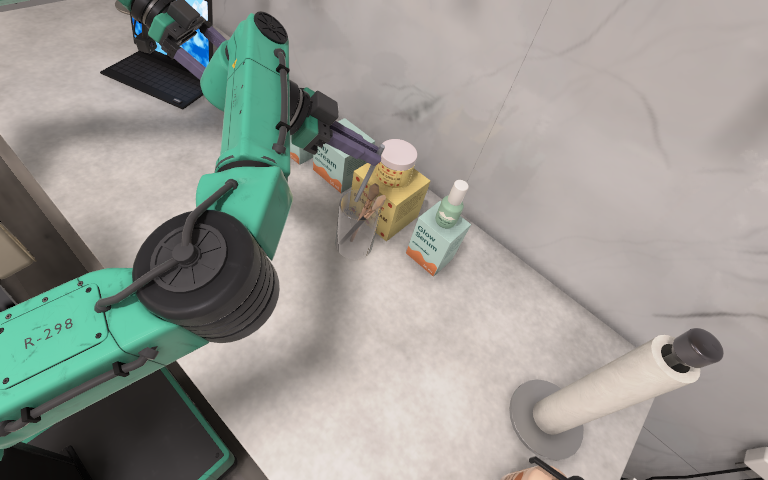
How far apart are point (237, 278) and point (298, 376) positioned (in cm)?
43.6

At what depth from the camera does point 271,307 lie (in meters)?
0.338

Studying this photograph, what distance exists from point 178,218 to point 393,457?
504 mm

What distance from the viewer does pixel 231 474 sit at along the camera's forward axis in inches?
48.33

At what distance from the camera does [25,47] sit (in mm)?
1047

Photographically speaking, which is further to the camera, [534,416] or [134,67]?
[134,67]

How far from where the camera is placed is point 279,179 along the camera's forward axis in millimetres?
342

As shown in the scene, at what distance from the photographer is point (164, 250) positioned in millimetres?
286

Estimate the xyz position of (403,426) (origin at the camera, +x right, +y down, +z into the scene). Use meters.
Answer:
(0.032, 0.305, 0.641)

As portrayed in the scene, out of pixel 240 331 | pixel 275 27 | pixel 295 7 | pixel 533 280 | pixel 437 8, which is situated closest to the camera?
pixel 240 331

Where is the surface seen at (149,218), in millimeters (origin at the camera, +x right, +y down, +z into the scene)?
(-477, -44, 796)

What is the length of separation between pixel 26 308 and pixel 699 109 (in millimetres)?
760

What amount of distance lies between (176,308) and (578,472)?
68.3 centimetres

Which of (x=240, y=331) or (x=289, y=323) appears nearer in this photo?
(x=240, y=331)

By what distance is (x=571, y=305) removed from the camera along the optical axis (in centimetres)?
83.8

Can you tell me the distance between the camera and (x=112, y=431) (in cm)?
104.1

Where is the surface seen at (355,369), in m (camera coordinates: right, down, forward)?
(-0.050, 0.226, 0.683)

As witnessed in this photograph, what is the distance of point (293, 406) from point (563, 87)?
675 mm

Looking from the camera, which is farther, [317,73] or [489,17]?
[317,73]

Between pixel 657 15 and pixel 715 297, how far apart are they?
45.2 cm

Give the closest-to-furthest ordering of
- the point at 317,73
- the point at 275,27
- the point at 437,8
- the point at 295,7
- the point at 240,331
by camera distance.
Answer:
the point at 240,331 → the point at 275,27 → the point at 437,8 → the point at 295,7 → the point at 317,73

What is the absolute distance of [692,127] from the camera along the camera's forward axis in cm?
54.4

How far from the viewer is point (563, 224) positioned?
768 millimetres
